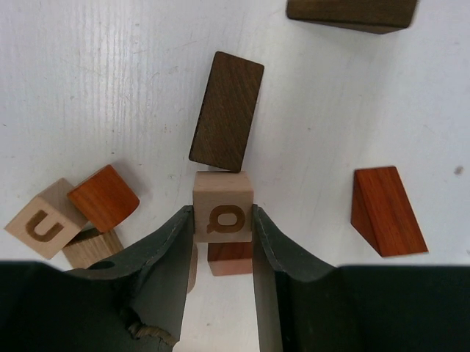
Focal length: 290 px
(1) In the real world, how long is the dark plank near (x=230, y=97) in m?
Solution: I'd say 0.063 metres.
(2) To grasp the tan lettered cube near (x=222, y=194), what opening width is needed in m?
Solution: Looks like 0.028 metres.
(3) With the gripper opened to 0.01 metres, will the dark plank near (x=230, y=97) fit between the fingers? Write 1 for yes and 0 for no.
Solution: 0
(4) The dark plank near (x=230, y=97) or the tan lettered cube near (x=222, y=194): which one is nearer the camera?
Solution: Should be the tan lettered cube.
